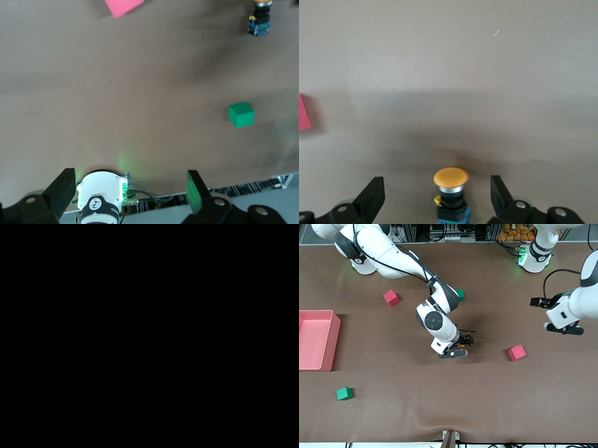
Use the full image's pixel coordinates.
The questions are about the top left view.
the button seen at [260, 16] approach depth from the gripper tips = 259 mm.
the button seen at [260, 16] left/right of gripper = Right.
